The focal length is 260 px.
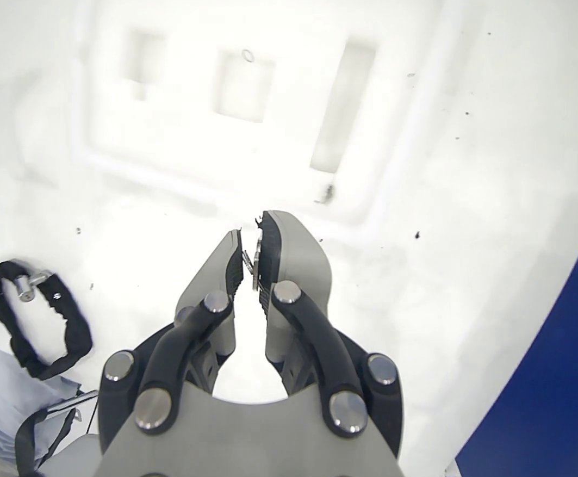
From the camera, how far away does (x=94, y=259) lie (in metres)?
0.313

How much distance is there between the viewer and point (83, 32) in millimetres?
191

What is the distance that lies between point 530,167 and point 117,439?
32.3cm

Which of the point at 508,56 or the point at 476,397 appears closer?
the point at 508,56

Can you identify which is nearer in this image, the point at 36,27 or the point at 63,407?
the point at 36,27

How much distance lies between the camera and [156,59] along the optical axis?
20.0 centimetres

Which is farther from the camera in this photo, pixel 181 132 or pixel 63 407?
pixel 63 407

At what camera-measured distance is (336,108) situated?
20.7 cm

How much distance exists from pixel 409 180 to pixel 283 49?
0.514ft

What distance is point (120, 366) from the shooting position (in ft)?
0.220

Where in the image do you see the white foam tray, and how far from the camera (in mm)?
[258, 117], 211 mm

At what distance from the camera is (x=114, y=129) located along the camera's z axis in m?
0.219

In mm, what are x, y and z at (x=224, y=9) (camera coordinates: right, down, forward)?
(-50, -180, 186)

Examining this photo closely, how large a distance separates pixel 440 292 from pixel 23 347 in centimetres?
62.6

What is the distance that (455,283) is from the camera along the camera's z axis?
0.892ft

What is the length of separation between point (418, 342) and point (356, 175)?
0.669 ft

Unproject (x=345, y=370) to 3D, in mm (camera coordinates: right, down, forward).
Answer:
(14, 34, 69)

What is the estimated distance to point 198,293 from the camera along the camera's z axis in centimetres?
9.0

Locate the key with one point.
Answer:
(254, 270)
